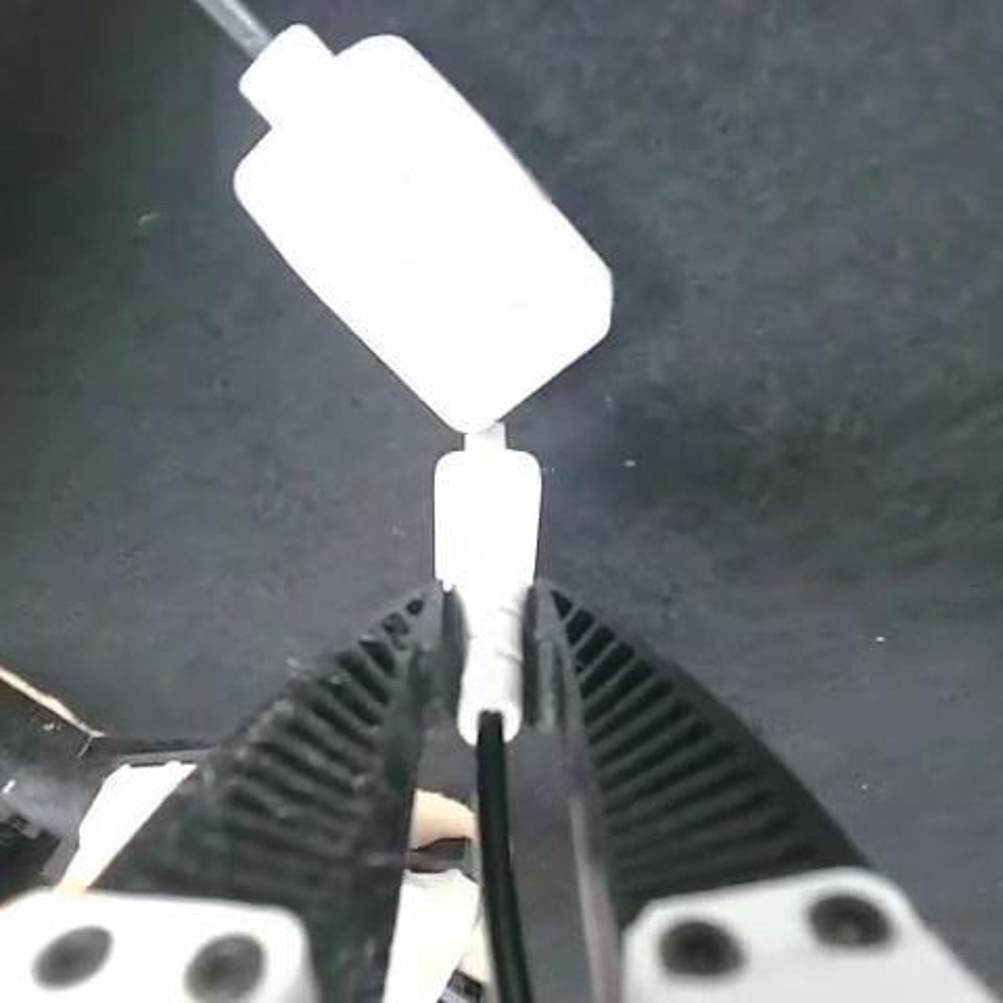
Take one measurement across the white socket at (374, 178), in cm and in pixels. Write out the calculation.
Real size ≈ 5.6 cm
Edges: (261, 51), (551, 377)
Size in the image = √((551 − 261)² + (377 − 51)²) = 436 px
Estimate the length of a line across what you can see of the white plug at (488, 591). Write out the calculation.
Real size ≈ 3.7 cm
Edges: (488, 437), (488, 711)
Size in the image = 711 − 437 = 274 px
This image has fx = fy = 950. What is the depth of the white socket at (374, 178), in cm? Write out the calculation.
Distance = focal length × real size / size in the image = 950 × 5.6 / 436 = 12.2 cm
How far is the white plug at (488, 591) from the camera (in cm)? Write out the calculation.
Distance = focal length × real size / size in the image = 950 × 3.7 / 274 = 12.8 cm
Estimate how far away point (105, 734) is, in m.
0.220
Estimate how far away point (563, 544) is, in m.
0.174
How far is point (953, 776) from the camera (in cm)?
19.8
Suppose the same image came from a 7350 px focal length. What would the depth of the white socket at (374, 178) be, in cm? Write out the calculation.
Distance = focal length × real size / size in the image = 7350 × 5.6 / 436 = 94.4 cm
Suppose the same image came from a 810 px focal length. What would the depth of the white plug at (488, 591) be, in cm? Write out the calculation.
Distance = focal length × real size / size in the image = 810 × 3.7 / 274 = 10.9 cm
